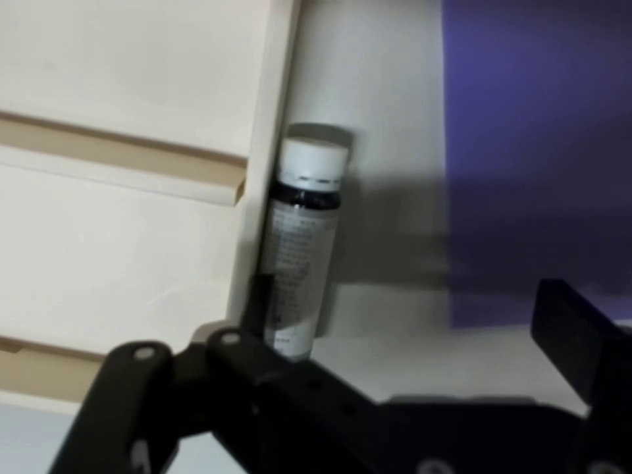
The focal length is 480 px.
Input: Depth reading at the shallow light-wood tray @ <92, 263> in millimetres?
Output: Maybe 179 mm.
Input: What's the camera depth reading for the point at <49, 109> in millimetres?
Output: The depth is 164 mm.
Input: How far from the camera would you say the point at <432, 294> is in millimetres?
Output: Close to 179 mm.
Input: the point at <361, 209> or the point at <303, 399> nearer to camera
Output: The point at <303, 399> is nearer the lens.
Input: What's the depth to the point at <443, 46> in millimetres?
Output: Looks like 155 mm.
